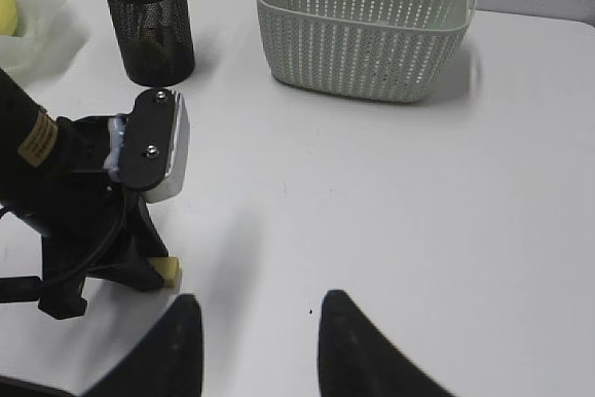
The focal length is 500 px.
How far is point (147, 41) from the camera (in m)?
0.492
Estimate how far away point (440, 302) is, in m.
0.372
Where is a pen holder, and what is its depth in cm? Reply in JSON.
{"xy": [151, 39], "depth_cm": 49.1}
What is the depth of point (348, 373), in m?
0.093
